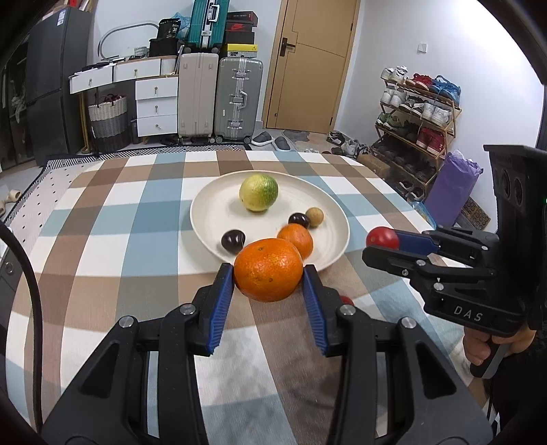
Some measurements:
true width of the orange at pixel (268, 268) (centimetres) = 4
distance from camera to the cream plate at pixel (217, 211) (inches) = 11
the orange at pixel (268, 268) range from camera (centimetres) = 11
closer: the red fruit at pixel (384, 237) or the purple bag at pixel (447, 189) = red fruit
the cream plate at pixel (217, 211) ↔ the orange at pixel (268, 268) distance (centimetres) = 18
